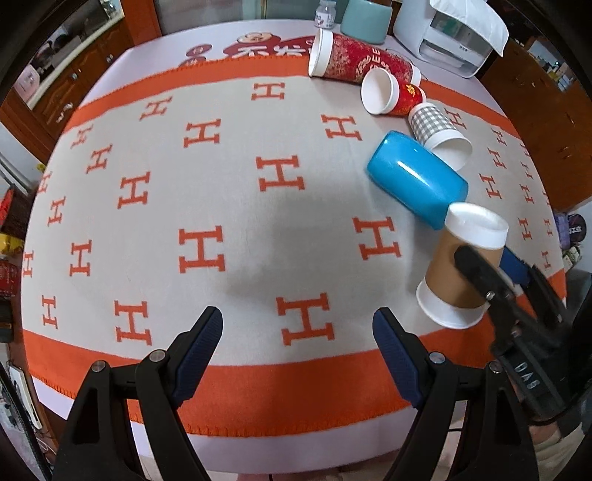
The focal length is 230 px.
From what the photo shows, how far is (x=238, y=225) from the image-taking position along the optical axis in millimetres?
217

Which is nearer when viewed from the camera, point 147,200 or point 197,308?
point 197,308

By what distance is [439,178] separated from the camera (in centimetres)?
18.5

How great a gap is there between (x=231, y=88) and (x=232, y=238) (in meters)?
0.24

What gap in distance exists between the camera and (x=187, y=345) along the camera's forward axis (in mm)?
81

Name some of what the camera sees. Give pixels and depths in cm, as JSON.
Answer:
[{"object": "cloth", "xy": [222, 389], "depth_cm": 17.7}]

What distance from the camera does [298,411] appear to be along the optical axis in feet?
0.58

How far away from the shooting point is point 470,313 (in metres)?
0.13

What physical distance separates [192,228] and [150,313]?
9.7 centimetres

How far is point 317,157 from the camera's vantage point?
0.803 feet

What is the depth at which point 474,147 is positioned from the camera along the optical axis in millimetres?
293

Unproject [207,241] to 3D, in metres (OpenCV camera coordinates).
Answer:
(-0.084, -0.009, 0.211)

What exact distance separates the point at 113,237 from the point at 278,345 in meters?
0.22

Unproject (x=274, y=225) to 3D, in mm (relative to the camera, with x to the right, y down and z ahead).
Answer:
(-19, -25, 220)

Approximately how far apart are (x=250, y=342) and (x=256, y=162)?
186 millimetres

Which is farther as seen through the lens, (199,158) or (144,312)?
(199,158)

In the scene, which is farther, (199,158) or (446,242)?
(199,158)

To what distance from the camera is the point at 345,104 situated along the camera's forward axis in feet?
0.90
